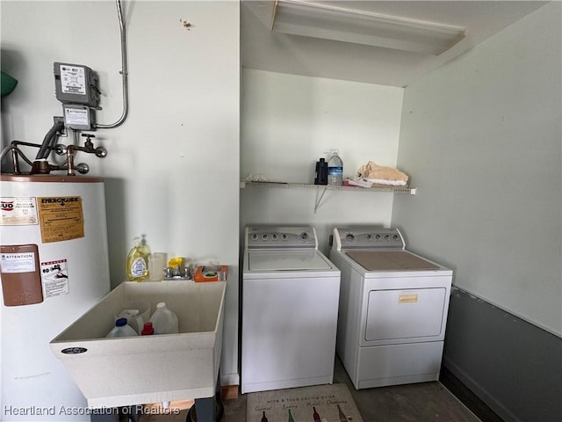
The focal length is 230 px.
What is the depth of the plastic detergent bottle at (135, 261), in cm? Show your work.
Endpoints: (137, 237), (138, 281)
Physical size ≈ 24.6 cm
Size in the image = sqrt((138 - 137)^2 + (281 - 237)^2) = 44 px
Distance from the camera = focal length * physical size / size in the image = 230 * 24.6 / 44 = 128.6 cm
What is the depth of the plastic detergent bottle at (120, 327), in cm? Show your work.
Endpoints: (106, 335), (138, 333)
Physical size ≈ 13.5 cm
Size in the image = sqrt((138 - 106)^2 + (335 - 333)^2) = 32 px
Distance from the camera = focal length * physical size / size in the image = 230 * 13.5 / 32 = 97.0 cm
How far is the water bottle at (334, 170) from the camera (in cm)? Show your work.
Endpoints: (335, 150), (335, 185)
Physical size ≈ 31.0 cm
Size in the image = 185 - 150 = 35 px
Distance from the camera = focal length * physical size / size in the image = 230 * 31.0 / 35 = 203.7 cm
